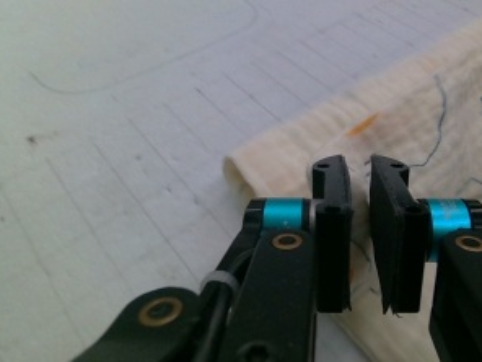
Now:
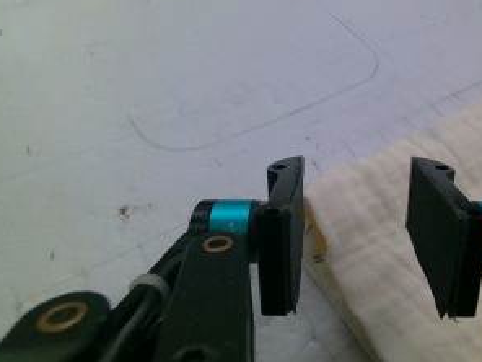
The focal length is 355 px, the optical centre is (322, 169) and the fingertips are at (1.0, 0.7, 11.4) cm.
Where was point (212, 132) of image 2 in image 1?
[109, 77]
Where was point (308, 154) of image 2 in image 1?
[194, 83]
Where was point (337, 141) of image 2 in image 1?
[219, 73]
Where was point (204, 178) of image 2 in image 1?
[103, 110]
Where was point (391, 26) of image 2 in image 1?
out of view
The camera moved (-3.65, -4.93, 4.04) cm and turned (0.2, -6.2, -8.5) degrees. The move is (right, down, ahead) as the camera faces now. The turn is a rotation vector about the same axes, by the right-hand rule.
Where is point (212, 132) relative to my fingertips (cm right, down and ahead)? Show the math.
Same point in image 1: (109, 77)
Lens distortion: small
Corrected for the turn = (109, 77) rotated by (-0.2, 6.2, 8.5) degrees = (173, 57)
Parallax in y = 57 - 132 = -75 px
Pixels from centre = 57 - 169 = -112 px
Depth = (focal length · move down - pixels from centre · move ahead) / parallax = (355 · (-4.93) - (-112) · 4.04) / (-75) = (-1750.15 - (-452.48)) / (-75) = -1297.67 / (-75) = 17.3 cm
Right of the camera = (x - centre x) · depth / focal length = (212 - 322) · 17.3 / 355 = -5.4 cm
Down from the camera = (y - centre y) · depth / focal length = (132 - 169) · 17.3 / 355 = -1.8 cm
From the fingertips = (right, down, depth) - fingertips = (-5.4, -1.8, 17.3) - (1.0, 0.7, 11.4) = (-6.4, -2.5, 5.9) cm
Between the fingers? no
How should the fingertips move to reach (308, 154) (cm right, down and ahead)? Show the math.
Same point in image 1: (194, 83)
Lens distortion: small
Corrected for the turn = (194, 83) rotated by (-0.2, 6.2, 8.5) degrees = (249, 72)
Parallax in y = 72 - 154 = -82 px
Pixels from centre = 72 - 169 = -97 px
Depth = (focal length · move down - pixels from centre · move ahead) / parallax = (355 · (-4.93) - (-97) · 4.04) / (-82) = (-1750.15 - (-391.88)) / (-82) = -1358.27 / (-82) = 16.6 cm
Right of the camera = (x - centre x) · depth / focal length = (308 - 322) · 16.6 / 355 = -0.7 cm
Down from the camera = (y - centre y) · depth / focal length = (154 - 169) · 16.6 / 355 = -0.7 cm
From the fingertips = (right, down, depth) - fingertips = (-0.7, -0.7, 16.6) - (1.0, 0.7, 11.4) = (-1.7, -1.4, 5.2) cm
Between the fingers? no
